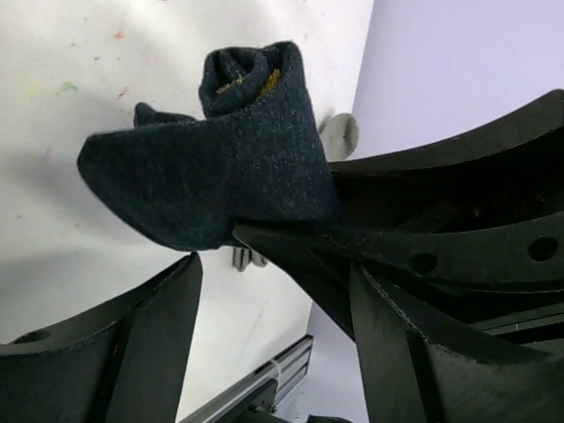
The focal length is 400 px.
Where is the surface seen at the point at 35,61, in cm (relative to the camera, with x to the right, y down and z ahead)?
(-9.8, -5.9, 15.8)

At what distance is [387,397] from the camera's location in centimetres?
9.1

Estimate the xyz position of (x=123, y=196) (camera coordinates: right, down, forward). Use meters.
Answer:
(-0.054, -0.005, 0.135)

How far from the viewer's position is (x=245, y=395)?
0.437 metres

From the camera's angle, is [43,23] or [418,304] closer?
[418,304]

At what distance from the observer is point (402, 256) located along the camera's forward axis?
125mm

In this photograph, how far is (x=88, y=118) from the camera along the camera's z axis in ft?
0.608

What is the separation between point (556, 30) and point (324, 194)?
670 mm

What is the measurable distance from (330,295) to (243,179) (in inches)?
2.64

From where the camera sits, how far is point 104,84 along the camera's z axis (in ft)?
0.623

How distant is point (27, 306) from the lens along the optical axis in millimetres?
173

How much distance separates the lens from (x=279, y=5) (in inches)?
13.58

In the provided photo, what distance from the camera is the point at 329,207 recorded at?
15.2 cm

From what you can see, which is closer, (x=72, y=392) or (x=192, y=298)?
(x=72, y=392)

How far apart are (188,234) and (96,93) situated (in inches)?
3.51

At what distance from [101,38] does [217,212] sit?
0.353ft

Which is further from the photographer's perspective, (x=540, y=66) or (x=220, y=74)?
(x=540, y=66)

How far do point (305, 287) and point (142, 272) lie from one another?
0.393ft

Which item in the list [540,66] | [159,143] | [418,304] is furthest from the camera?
[540,66]

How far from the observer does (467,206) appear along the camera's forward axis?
152mm

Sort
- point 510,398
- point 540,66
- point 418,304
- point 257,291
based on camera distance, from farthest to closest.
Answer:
point 540,66, point 257,291, point 418,304, point 510,398

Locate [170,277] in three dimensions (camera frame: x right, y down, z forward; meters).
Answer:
(-0.033, 0.020, 0.118)

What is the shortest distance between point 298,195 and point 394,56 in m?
0.637
